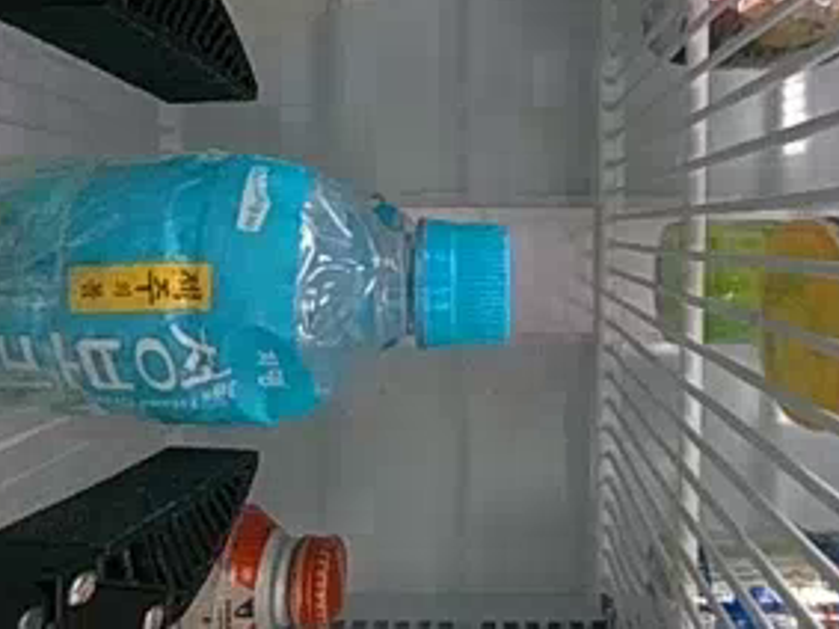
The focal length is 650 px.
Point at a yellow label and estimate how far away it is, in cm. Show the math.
Position in the image: (140, 286)
Edge pixels: (72, 287), (211, 287)
Size in the image = 211 − 72 = 139 px
Actual size ≈ 2.9 cm
Distance = focal length × actual size ÷ size in the image = 650 × 2.9 ÷ 139 = 13.6 cm
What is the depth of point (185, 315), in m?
0.132
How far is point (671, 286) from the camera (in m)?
0.286
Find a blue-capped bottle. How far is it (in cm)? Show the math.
Position in the image: (244, 274)
Edge pixels: (231, 155), (231, 422)
Size in the image = 422 − 155 = 267 px
Actual size ≈ 6.0 cm
Distance = focal length × actual size ÷ size in the image = 650 × 6.0 ÷ 267 = 14.6 cm
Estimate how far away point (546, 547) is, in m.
0.443
